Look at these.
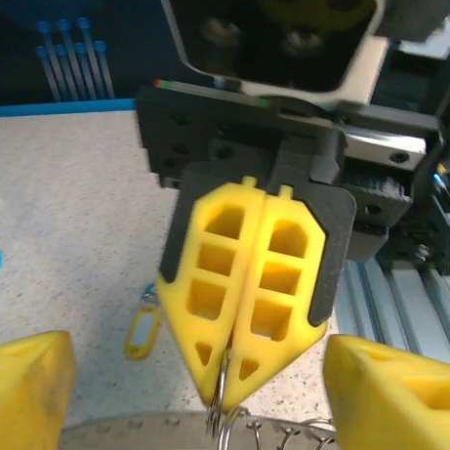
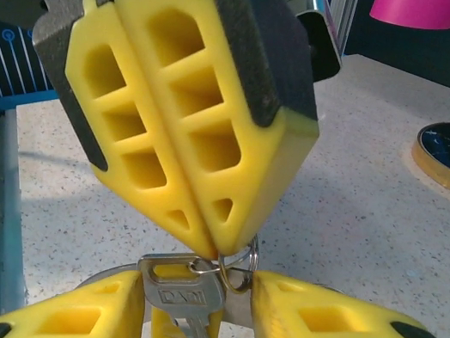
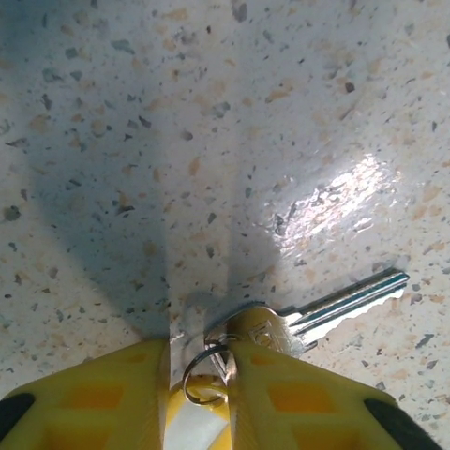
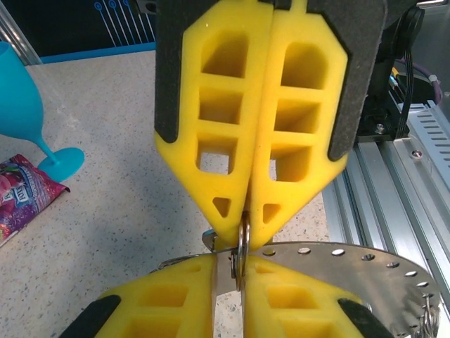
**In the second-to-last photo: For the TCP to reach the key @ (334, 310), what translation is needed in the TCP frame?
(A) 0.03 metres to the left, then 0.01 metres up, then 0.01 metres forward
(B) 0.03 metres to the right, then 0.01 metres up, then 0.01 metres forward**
(B)

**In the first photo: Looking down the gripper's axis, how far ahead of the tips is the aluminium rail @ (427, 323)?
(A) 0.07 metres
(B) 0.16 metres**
(B)

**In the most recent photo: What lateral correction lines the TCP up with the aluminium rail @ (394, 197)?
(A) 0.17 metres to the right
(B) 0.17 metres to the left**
(A)

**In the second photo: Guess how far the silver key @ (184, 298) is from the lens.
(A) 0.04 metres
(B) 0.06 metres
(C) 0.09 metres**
(C)

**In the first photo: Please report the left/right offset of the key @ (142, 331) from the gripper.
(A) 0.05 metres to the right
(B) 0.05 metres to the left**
(B)

